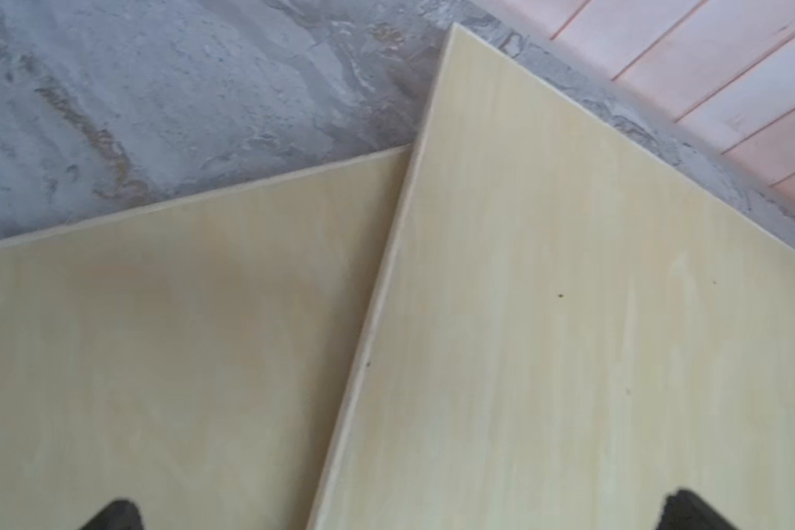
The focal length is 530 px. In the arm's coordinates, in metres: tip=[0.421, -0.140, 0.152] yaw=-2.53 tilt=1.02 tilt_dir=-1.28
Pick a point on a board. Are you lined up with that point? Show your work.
Board: at (591, 359)
Where the gripper would land if lowered straight down: (264, 509)
Gap right in the picture ≈ 0.133 m
Gap up in the picture ≈ 0.055 m
Picture right, in the arm's axes = (cos(yaw), sin(yaw)) = (cos(-2.53), sin(-2.53)) = (-0.819, -0.574)
Picture up, in the arm's axes = (-sin(yaw), cos(yaw)) = (0.574, -0.819)
Move = gap right * picture right + gap up * picture up = 0.133 * (-0.819, -0.574) + 0.055 * (0.574, -0.819) = (-0.077, -0.121) m
New position = tip + move = (0.421, -0.140) + (-0.077, -0.121) = (0.344, -0.261) m
Length of the move = sqrt((-0.077)^2 + (-0.121)^2) = 0.143 m
Lined up (within 0.02 m)? 0.143 >= 0.02, so no
